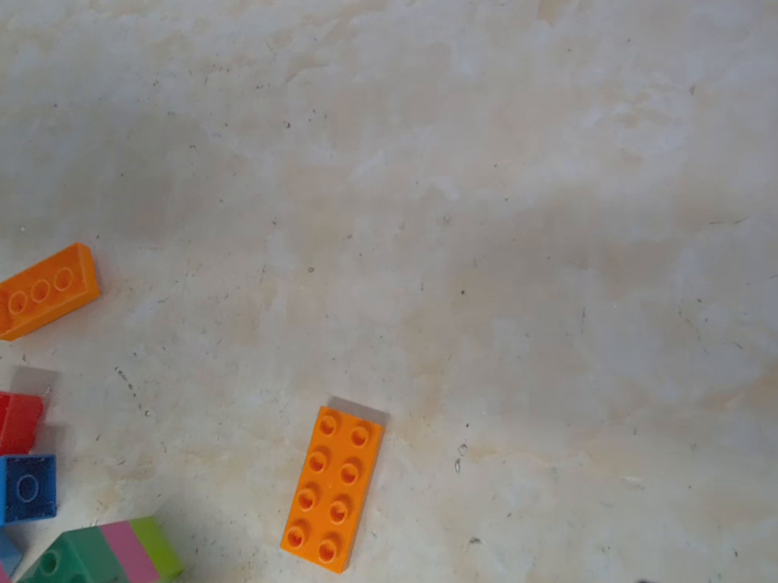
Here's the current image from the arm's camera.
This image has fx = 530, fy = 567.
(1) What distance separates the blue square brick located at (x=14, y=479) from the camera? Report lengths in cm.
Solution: 26.7 cm
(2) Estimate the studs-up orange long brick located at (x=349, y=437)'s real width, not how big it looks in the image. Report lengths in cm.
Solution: 3.1 cm
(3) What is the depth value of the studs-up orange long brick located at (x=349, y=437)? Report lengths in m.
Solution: 0.243 m
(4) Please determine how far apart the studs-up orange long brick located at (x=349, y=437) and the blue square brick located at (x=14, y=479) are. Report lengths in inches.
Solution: 6.9 in
